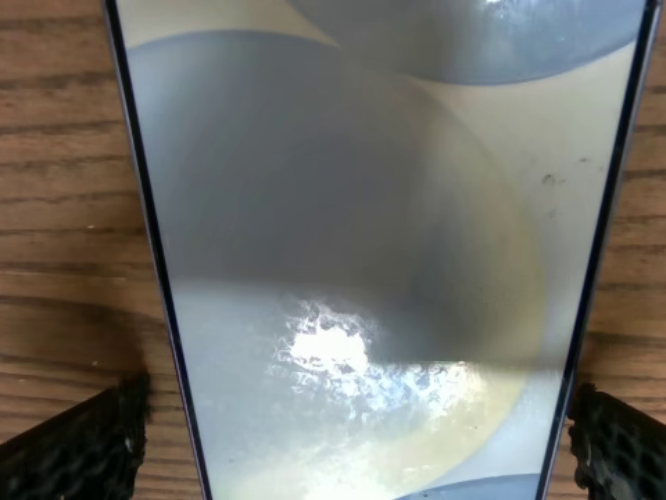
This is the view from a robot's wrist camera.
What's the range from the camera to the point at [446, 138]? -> 70 millimetres.
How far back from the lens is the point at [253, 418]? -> 94 millimetres.
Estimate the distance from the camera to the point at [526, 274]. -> 78 millimetres.
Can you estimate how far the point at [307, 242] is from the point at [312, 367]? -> 26 millimetres.
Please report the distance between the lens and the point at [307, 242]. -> 78 millimetres.
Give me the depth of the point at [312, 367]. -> 88 millimetres.
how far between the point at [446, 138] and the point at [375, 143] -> 11 millimetres.
